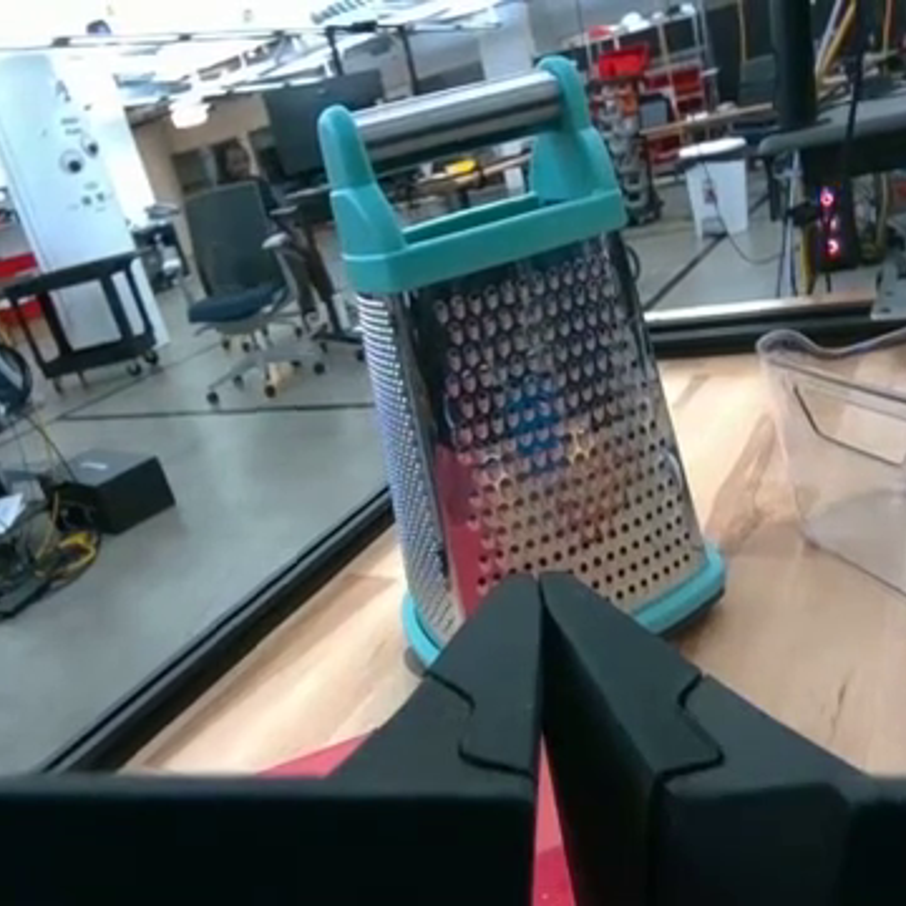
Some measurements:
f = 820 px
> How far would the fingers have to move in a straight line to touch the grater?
8.7 inches
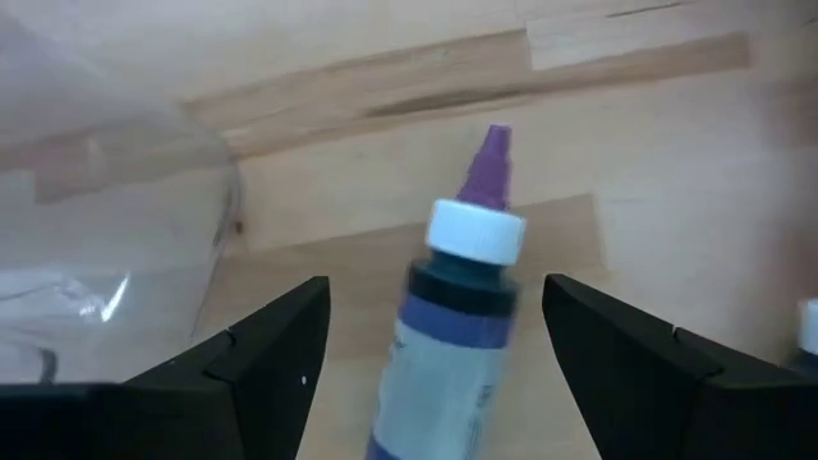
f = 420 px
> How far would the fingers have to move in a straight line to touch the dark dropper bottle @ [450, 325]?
0.3 inches
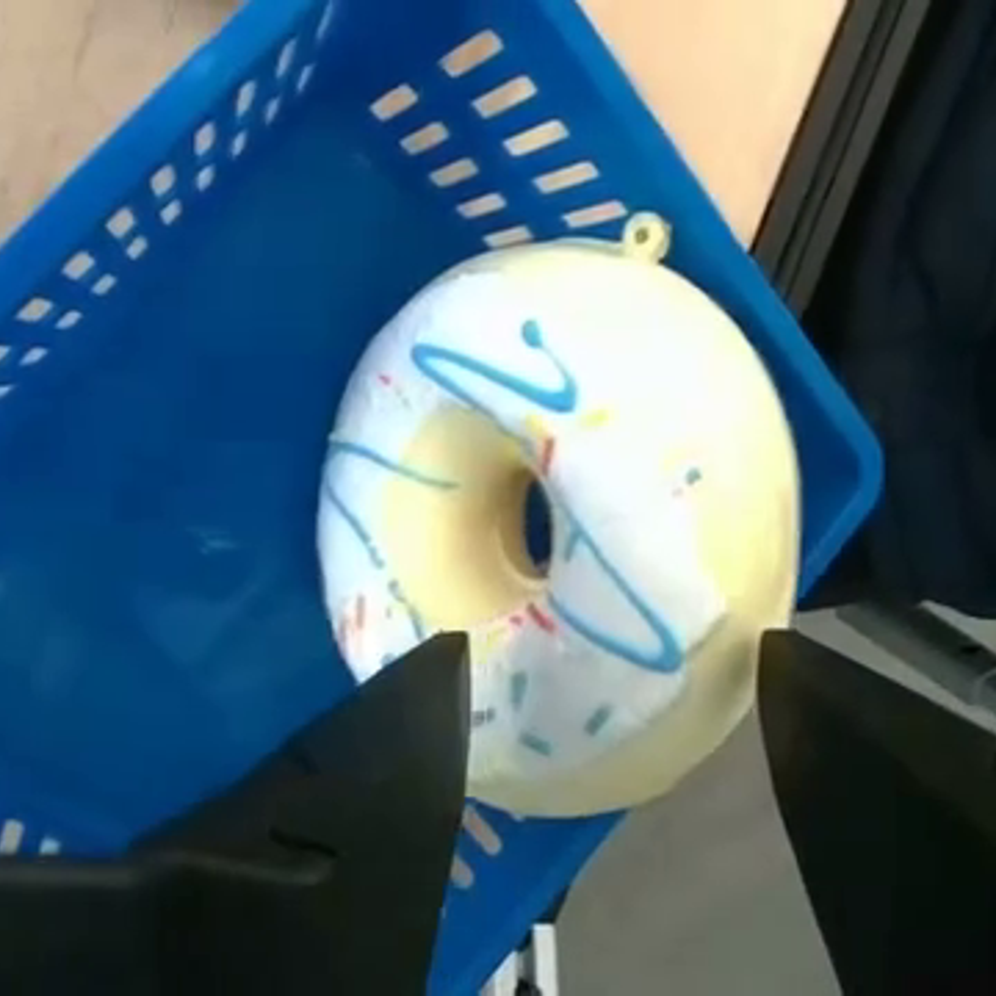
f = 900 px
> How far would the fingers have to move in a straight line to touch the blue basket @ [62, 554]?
3.8 inches
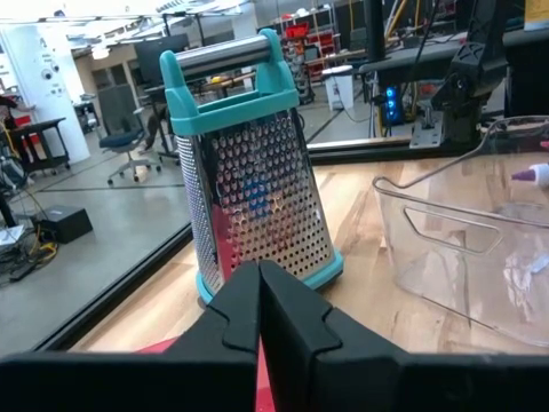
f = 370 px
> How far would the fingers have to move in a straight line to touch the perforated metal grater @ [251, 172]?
8.8 inches
